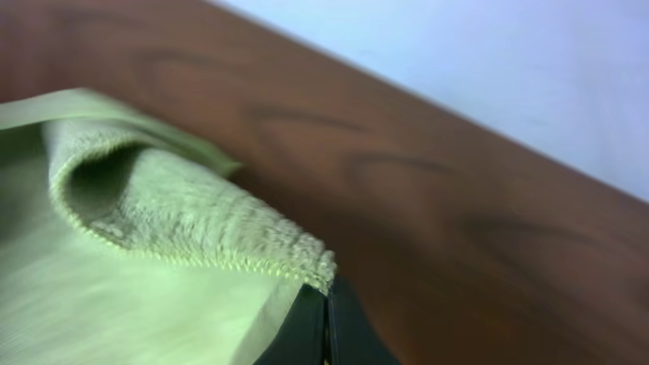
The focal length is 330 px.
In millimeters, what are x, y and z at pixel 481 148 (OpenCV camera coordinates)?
(143, -29, 293)

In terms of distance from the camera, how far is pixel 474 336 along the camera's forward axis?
21.6cm

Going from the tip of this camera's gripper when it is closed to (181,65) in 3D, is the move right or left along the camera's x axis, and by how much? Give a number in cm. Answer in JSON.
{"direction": "left", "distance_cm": 12.4}

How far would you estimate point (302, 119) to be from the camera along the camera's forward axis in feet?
0.921

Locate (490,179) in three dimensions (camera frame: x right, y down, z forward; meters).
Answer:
(0.143, -0.001, 0.277)

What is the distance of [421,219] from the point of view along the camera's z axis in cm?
25.1

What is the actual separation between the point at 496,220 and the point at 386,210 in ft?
0.295

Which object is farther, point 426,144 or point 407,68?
point 407,68

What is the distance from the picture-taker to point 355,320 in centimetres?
6.6

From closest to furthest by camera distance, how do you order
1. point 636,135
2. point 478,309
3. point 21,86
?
1. point 478,309
2. point 21,86
3. point 636,135

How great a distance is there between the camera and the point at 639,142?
0.278 m

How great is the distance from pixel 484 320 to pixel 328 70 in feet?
0.798

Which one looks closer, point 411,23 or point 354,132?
point 354,132

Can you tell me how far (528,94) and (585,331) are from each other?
193mm

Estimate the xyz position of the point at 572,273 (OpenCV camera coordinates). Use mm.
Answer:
(190, 70, 247)

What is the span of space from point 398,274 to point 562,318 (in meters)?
0.120

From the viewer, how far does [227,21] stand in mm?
325

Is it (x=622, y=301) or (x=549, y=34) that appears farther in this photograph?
(x=549, y=34)

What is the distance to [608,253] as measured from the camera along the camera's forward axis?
0.259 m

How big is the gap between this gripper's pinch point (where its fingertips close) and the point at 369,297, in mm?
134

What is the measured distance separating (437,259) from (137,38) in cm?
32.0

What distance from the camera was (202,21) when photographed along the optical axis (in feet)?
1.051

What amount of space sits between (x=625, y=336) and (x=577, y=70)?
0.207 metres

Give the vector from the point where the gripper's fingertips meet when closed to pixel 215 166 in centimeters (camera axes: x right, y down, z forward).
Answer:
(-7.8, -4.5, 14.8)

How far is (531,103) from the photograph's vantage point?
0.959 feet

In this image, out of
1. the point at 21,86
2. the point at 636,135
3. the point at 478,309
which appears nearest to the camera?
the point at 478,309

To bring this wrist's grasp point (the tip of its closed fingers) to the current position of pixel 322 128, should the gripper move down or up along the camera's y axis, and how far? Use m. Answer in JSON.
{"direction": "up", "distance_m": 0.079}
